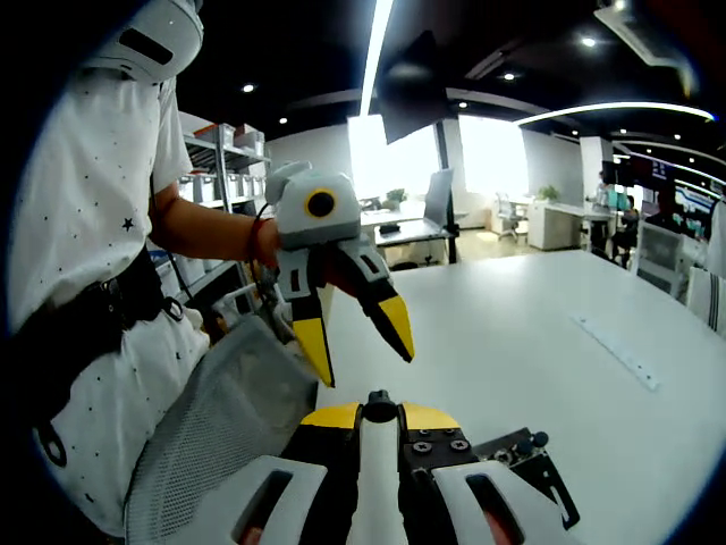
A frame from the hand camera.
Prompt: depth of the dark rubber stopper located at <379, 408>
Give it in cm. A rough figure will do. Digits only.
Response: 12

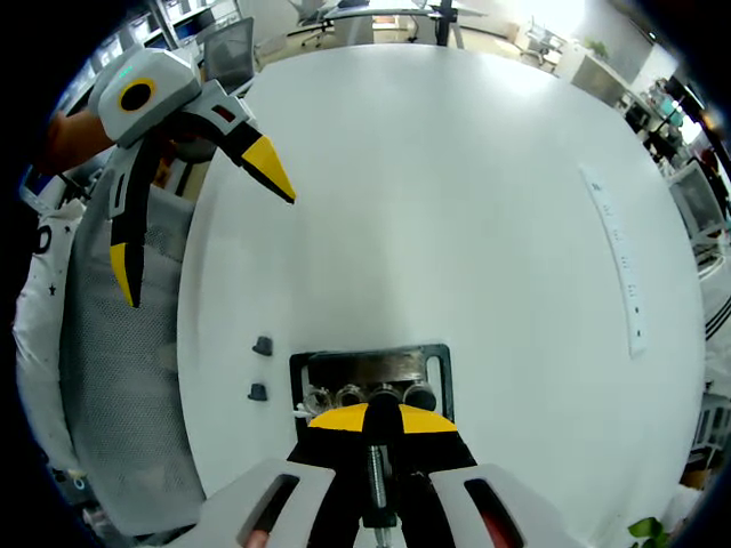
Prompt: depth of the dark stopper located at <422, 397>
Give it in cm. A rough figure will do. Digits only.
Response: 13

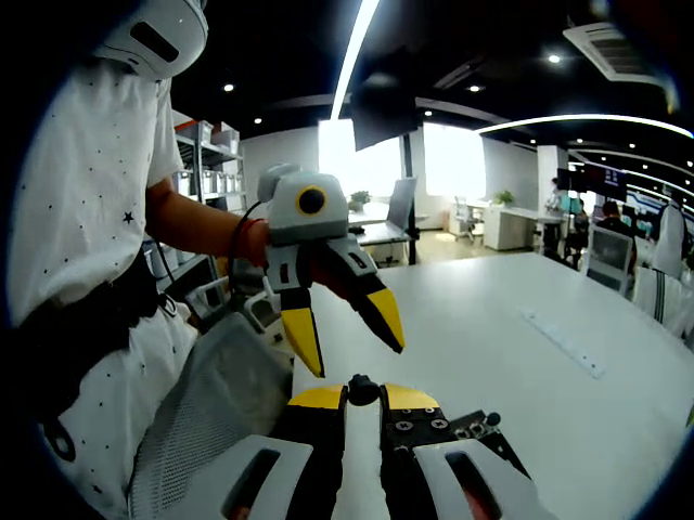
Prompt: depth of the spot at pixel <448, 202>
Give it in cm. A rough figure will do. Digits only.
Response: 470

